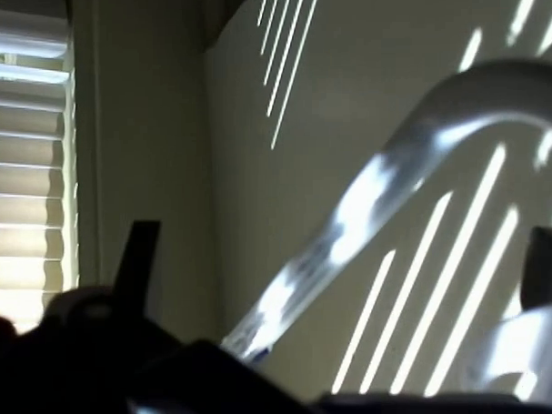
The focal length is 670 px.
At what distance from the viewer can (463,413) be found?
9.8 cm

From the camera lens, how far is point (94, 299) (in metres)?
0.116

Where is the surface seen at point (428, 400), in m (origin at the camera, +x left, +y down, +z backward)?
(-0.022, 0.028, -0.101)

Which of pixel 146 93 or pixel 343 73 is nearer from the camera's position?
pixel 343 73

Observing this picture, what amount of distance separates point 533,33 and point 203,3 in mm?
332

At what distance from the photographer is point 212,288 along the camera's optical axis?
0.462 m

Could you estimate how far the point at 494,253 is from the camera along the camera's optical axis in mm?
265

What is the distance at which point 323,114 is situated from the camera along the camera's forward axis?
35.3cm

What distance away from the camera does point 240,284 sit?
441 mm

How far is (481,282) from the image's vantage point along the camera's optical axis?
0.270 meters

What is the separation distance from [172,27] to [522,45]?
1.053 feet

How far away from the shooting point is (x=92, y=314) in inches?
4.42

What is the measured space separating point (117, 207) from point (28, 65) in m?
0.135

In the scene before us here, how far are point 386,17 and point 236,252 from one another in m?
0.200

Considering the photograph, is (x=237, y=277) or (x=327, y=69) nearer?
(x=327, y=69)

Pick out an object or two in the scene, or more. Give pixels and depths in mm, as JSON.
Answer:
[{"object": "cabinet", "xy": [369, 57], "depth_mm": 315}]

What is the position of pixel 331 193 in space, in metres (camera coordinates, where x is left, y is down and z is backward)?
(-0.028, -0.007, -0.348)

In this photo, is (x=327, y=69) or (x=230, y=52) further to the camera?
(x=230, y=52)
